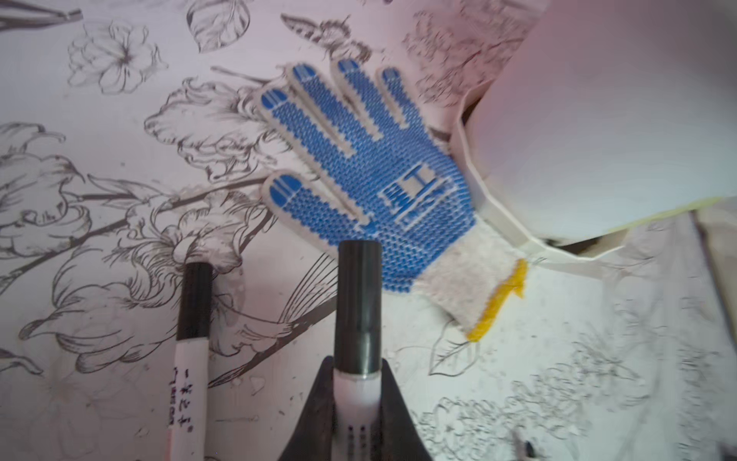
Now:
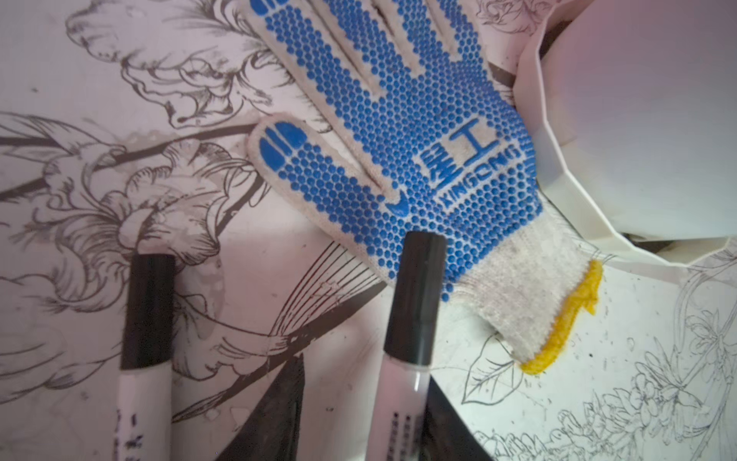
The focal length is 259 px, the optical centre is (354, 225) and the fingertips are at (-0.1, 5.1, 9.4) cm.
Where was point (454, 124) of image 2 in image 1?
[405, 170]
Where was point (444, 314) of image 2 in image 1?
[408, 304]
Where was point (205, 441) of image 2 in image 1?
[231, 401]
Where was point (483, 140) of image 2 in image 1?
[427, 178]
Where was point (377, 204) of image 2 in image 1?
[352, 226]
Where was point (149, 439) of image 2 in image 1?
[196, 389]
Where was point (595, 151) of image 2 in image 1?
[509, 182]
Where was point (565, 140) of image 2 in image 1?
[484, 176]
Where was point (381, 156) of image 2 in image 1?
[354, 193]
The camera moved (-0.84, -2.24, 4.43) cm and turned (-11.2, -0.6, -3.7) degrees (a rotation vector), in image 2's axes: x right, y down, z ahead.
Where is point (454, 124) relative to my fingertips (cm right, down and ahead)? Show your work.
In image 1: (405, 170)
Lens distortion: small
With the camera's turn undone = (405, 170) rotated by (11.2, 0.6, 3.7) degrees = (417, 118)
Shift in x = 417 - 454 = -37 px
Pixels from centre = 417 - 354 = 63 px
Depth = (focal length · move right - pixels from centre · move ahead) / shift = (259 · (-0.84) - 63 · 4.43) / (-37) = (-217.56 - 279.09) / (-37) = -496.65 / (-37) = 13.4 cm
Right of the camera ≈ 5.2 cm
Down from the camera ≈ -4.9 cm
Offset = (right, down, depth) - fingertips = (5.2, -4.9, 13.4) - (-0.1, 5.1, 9.4) = (5.3, -10.0, 4.0) cm
Is that point where the fingertips would close? no
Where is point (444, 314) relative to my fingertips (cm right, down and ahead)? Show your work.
In image 1: (408, 304)
Lens distortion: small
With the camera's turn undone = (408, 304) rotated by (11.2, 0.6, 3.7) degrees = (405, 255)
Shift in y = 255 - 314 = -59 px
Pixels from centre = 255 - 225 = 30 px
Depth = (focal length · move down - pixels from centre · move ahead) / shift = (259 · (-2.24) - 30 · 4.43) / (-59) = (-580.16 - 132.9) / (-59) = -713.06 / (-59) = 12.1 cm
Right of the camera ≈ 4.3 cm
Down from the camera ≈ 3.9 cm
Offset = (right, down, depth) - fingertips = (4.3, 3.9, 12.1) - (-0.1, 5.1, 9.4) = (4.4, -1.2, 2.7) cm
Is that point where the fingertips would close? no
